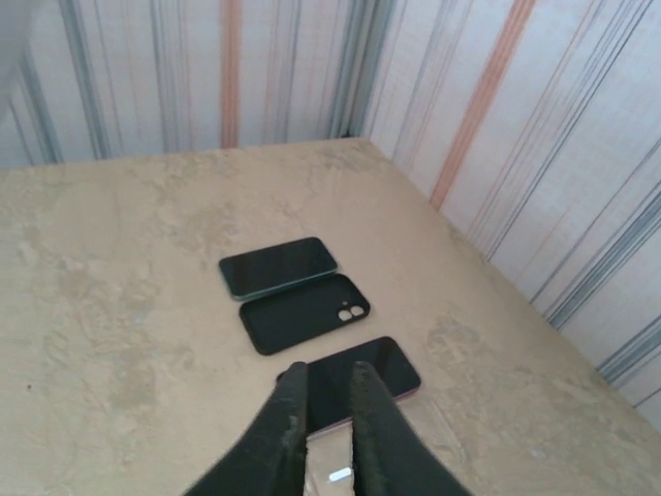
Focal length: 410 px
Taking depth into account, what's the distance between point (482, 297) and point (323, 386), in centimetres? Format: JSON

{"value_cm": 27.3}

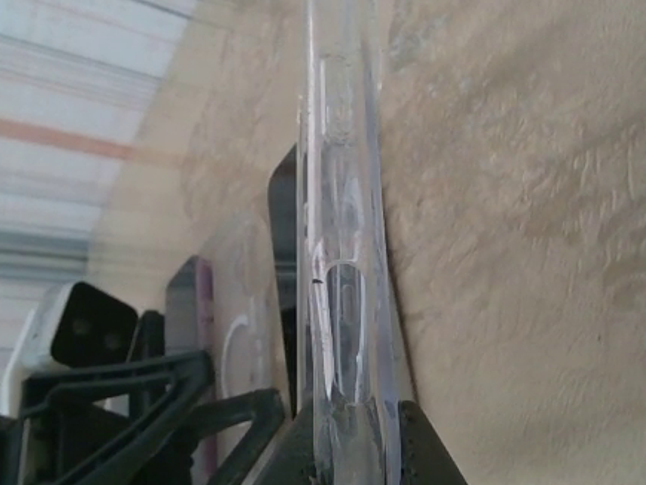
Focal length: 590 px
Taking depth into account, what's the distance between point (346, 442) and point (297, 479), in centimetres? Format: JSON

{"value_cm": 1.1}

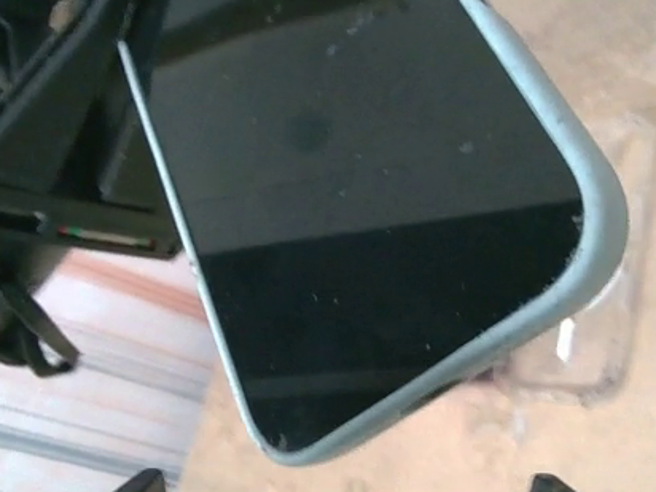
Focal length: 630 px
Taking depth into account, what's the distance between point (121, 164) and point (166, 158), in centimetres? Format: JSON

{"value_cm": 4.9}

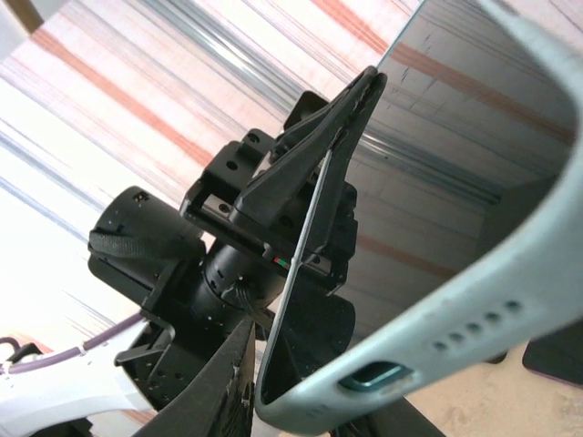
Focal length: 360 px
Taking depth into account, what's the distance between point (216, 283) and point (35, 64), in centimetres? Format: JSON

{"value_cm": 83.4}

